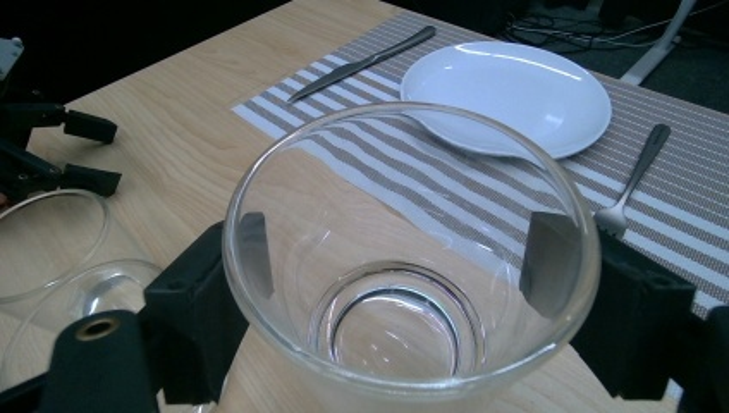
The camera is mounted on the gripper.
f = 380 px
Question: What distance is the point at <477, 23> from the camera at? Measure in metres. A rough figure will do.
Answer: 1.75 metres

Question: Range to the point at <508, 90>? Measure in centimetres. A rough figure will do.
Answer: 40 centimetres

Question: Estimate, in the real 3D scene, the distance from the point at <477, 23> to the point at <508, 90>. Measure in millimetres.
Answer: 1589 millimetres

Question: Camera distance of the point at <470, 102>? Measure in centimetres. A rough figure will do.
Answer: 39 centimetres

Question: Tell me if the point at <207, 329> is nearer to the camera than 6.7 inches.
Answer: yes

